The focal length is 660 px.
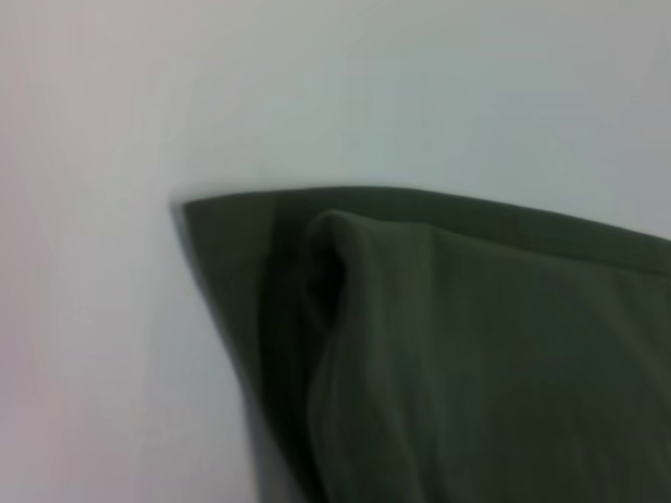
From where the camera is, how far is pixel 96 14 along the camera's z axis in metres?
0.190

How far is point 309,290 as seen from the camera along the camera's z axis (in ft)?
0.682

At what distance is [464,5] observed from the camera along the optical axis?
0.963 ft

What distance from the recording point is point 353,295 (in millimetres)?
211

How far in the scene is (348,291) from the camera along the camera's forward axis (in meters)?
0.211

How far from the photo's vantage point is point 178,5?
0.207m
